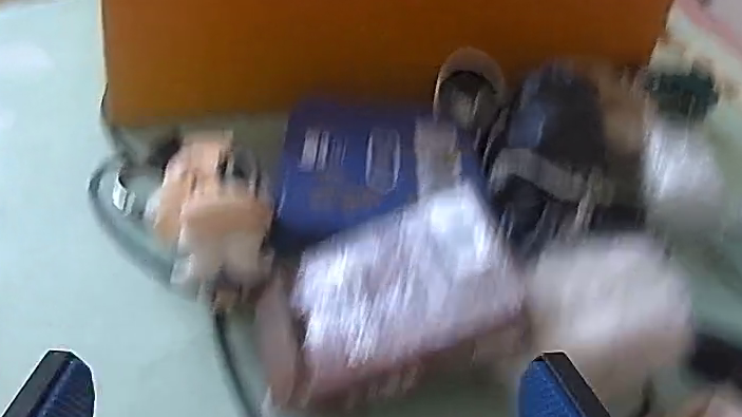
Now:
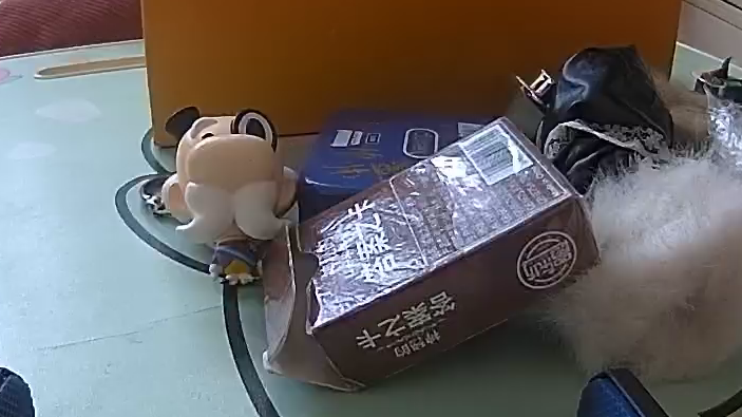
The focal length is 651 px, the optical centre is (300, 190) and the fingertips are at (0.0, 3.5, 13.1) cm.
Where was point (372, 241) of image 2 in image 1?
[354, 308]
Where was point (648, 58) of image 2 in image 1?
[598, 57]
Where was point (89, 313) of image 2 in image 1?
[90, 337]
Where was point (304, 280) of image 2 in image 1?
[298, 342]
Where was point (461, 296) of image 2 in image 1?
[429, 365]
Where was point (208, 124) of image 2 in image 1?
[193, 160]
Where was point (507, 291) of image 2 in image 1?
[465, 361]
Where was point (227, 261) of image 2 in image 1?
[217, 293]
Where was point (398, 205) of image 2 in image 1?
[376, 274]
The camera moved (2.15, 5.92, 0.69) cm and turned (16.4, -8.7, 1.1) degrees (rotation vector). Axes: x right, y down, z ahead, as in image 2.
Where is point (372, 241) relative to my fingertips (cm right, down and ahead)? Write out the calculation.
In image 1: (354, 308)
Lens distortion: small
Corrected for the turn = (354, 308) rotated by (-16.4, 8.7, -1.1) degrees = (472, 521)
Shift in y = 521 − 241 = 280 px
Pixels from centre = 521 − 190 = 331 px
Depth = (focal length × move down − pixels from centre × move ahead) / shift = (651 × 5.92 − 331 × 0.69) / 280 = (3853.92 − 228.39) / 280 = 3625.53 / 280 = 12.9 cm
Right of the camera = (x − centre x) × depth / focal length = (372 − 300) × 12.9 / 651 = 1.4 cm
Down from the camera = (y − centre y) × depth / focal length = (241 − 190) × 12.9 / 651 = 1.0 cm
Offset = (right, down, depth) − fingertips = (1.4, 1.0, 12.9) − (0.0, 3.5, 13.1) = (1.4, -2.5, -0.2) cm
Would the fingertips close on that exact spot? no
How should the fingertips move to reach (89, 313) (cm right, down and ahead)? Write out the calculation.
In image 1: (90, 337)
Lens distortion: small
Corrected for the turn = (90, 337) rotated by (-16.4, 8.7, -1.1) degrees = (183, 546)
Shift in y = 546 − 313 = 233 px
Pixels from centre = 546 − 190 = 356 px
Depth = (focal length × move down − pixels from centre × move ahead) / shift = (651 × 5.92 − 356 × 0.69) / 233 = (3853.92 − 245.64) / 233 = 3608.28 / 233 = 15.5 cm
Right of the camera ≈ -5.3 cm
Down from the camera ≈ 3.1 cm
Offset = (right, down, depth) − fingertips = (-5.3, 3.1, 15.5) − (0.0, 3.5, 13.1) = (-5.3, -0.4, 2.4) cm
Would the fingertips close on that exact spot? no
